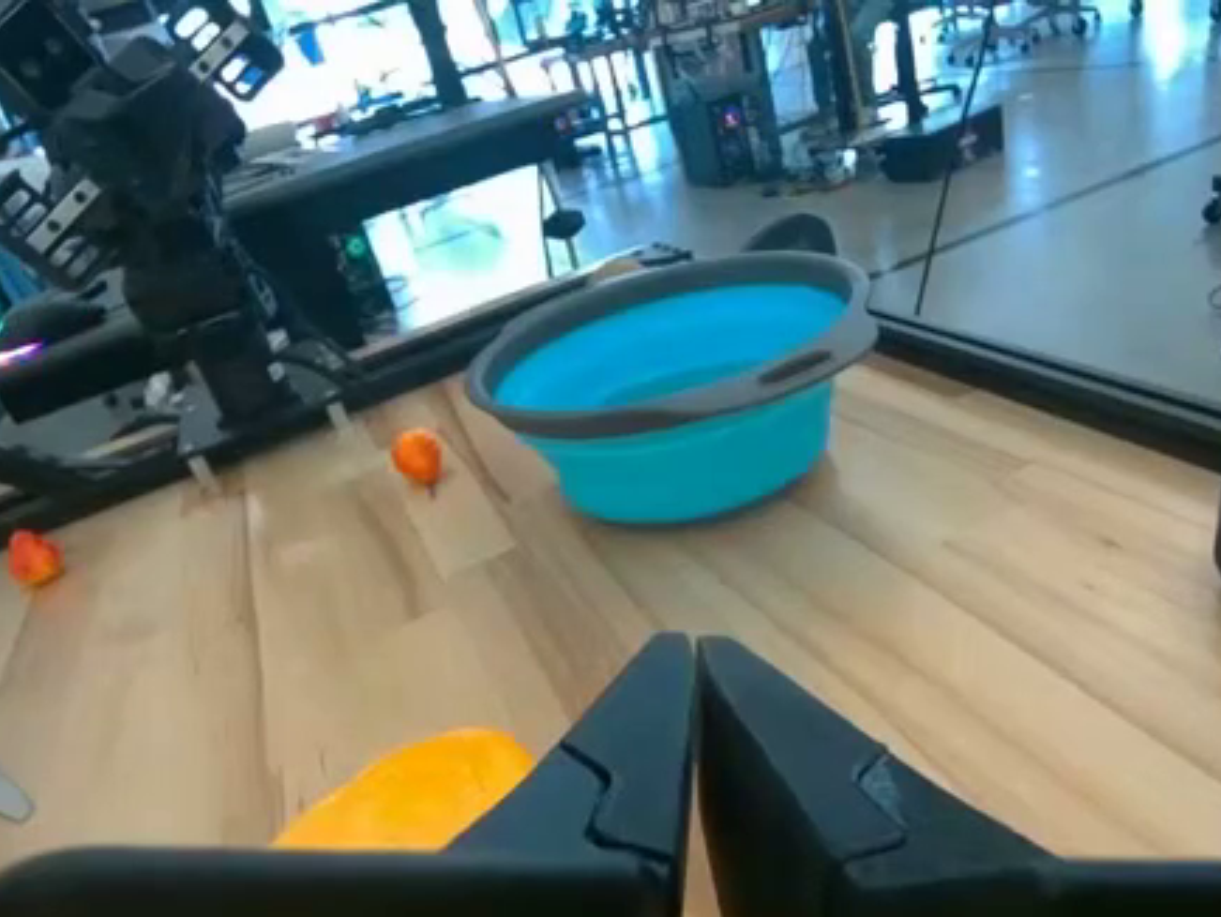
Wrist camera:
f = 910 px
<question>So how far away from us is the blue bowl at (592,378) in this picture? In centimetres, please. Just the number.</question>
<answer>50.1</answer>
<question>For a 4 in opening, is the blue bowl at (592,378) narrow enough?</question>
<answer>no</answer>
